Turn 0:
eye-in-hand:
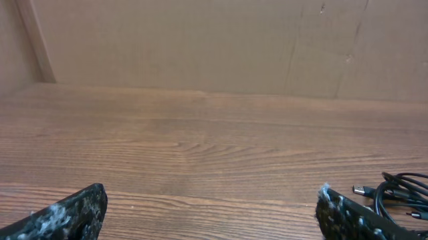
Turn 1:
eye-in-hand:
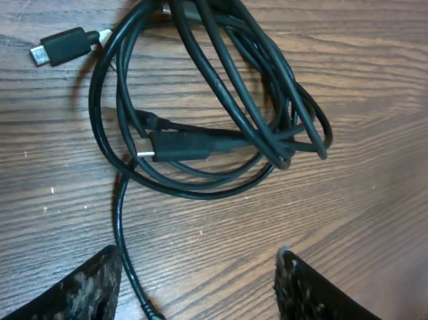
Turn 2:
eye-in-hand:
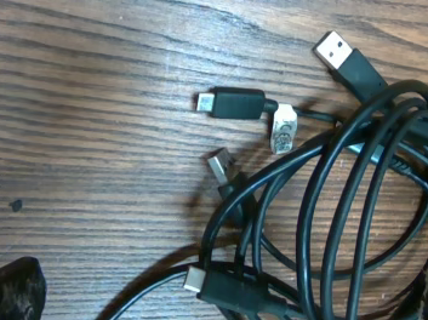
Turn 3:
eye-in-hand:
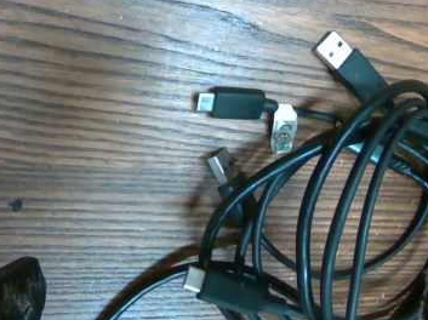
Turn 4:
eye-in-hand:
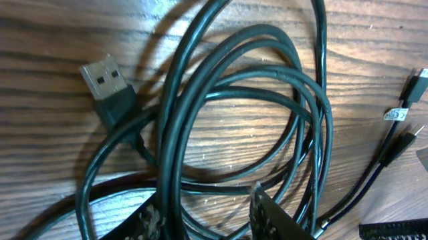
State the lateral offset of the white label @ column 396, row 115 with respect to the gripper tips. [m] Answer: right: 0.152 metres
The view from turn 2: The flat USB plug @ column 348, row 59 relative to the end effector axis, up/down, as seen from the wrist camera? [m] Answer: up: 0.031 metres
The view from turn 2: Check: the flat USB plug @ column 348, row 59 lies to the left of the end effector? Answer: no
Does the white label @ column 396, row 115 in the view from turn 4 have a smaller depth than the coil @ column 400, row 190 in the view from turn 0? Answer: yes
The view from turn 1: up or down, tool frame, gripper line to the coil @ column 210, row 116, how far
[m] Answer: up: 0.014 metres
